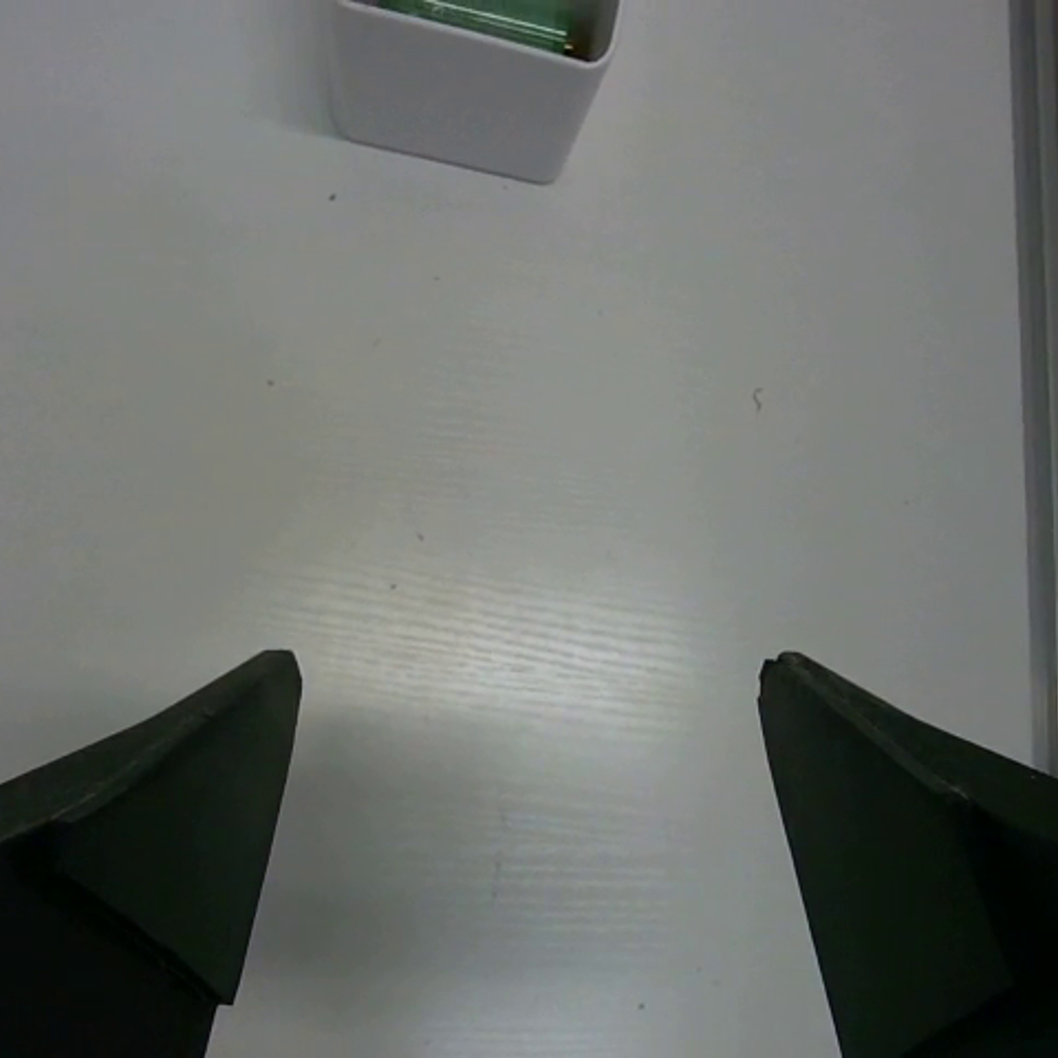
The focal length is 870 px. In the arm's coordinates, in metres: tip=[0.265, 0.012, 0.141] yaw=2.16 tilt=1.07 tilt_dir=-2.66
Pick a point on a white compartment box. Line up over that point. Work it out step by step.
White compartment box: at (430, 89)
Going straight down, the gripper lands at: (445, 696)
Offset right in the image ≈ -0.013 m
Offset up in the image ≈ 0.206 m
Image right, in the arm's axes = (cos(yaw), sin(yaw)) = (cos(2.16), sin(2.16)) = (-0.556, 0.831)
Image up, in the arm's axes = (-sin(yaw), cos(yaw)) = (-0.831, -0.556)
Move = offset right · image right + offset up · image up = -0.013 · (-0.556, 0.831) + 0.206 · (-0.831, -0.556) = (-0.164, -0.125) m
Goal = tip + move = (0.265, 0.012) + (-0.164, -0.125) = (0.101, -0.113) m
Distance to move = √((-0.164)² + (-0.125)²) = 0.206 m
Lined up before the move (within 0.02 m)? 0.206 ≥ 0.02, so no
